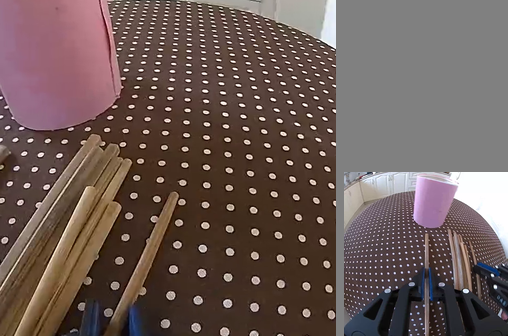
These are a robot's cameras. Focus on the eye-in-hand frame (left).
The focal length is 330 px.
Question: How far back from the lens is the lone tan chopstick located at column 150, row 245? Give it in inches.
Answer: 5.6 inches

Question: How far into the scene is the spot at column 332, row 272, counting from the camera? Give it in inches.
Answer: 5.3 inches

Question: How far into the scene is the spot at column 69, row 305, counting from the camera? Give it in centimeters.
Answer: 12.0 centimeters

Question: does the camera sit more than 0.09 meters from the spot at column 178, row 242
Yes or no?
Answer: yes

